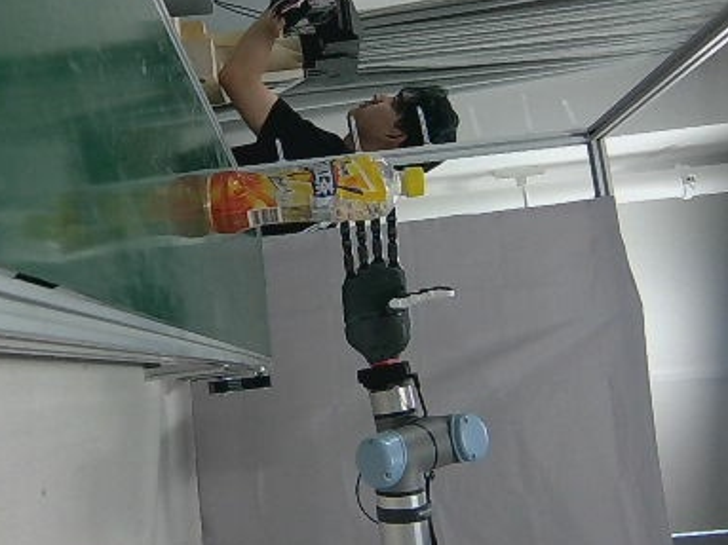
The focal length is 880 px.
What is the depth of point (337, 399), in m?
1.803
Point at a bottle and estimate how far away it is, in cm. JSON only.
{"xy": [259, 204], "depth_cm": 87.9}
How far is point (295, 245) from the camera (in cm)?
186.5
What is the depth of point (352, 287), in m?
1.492
